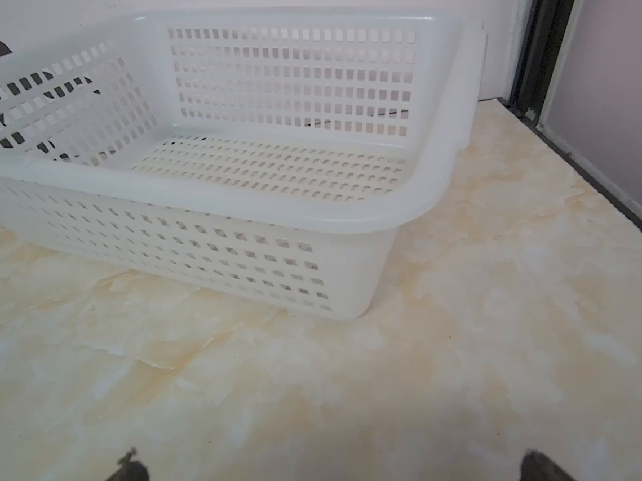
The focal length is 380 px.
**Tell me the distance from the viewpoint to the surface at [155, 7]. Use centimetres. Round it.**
40 cm

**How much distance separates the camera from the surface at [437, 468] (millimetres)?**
160 mm

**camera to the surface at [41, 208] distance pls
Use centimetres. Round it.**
23 cm

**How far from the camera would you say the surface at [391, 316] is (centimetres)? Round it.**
22 cm

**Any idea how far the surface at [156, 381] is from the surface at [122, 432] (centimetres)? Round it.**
3 cm

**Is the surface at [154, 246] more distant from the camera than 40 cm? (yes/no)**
no

